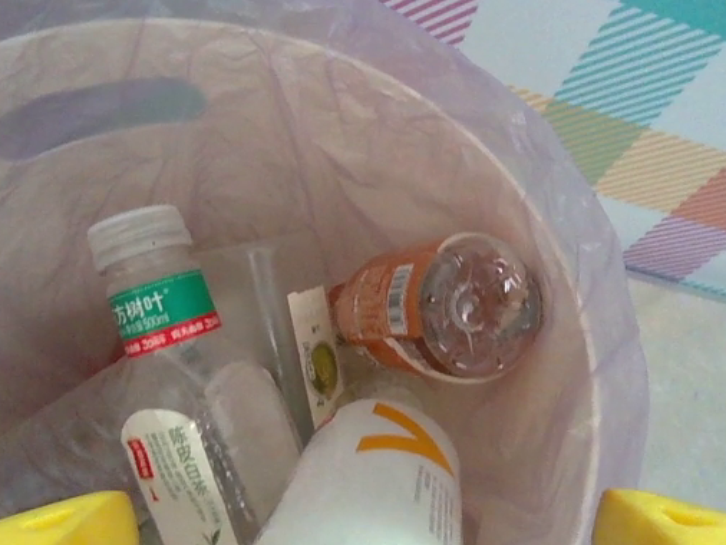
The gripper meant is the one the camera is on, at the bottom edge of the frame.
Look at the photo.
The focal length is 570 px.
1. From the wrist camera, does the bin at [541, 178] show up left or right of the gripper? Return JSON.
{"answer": "right"}
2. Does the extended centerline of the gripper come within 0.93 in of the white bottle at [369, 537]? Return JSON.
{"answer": false}
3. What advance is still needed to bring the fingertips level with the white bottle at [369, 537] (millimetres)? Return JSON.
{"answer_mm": 39}
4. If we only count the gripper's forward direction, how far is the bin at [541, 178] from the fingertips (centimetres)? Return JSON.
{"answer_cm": 14.6}
